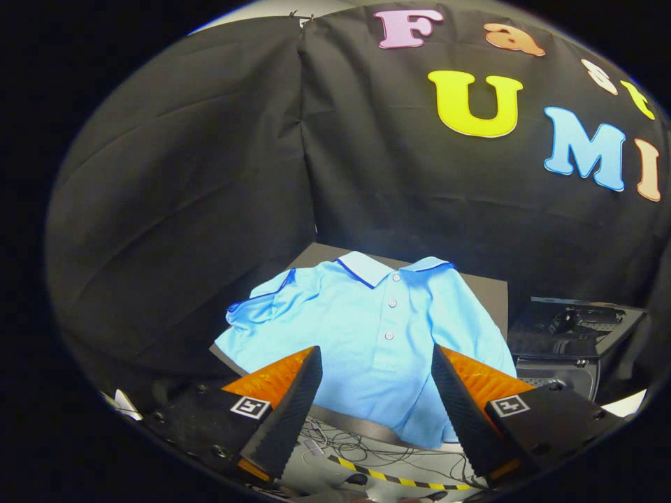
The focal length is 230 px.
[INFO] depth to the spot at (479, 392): 3 inches
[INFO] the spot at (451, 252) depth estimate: 33 inches
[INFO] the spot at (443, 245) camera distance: 34 inches
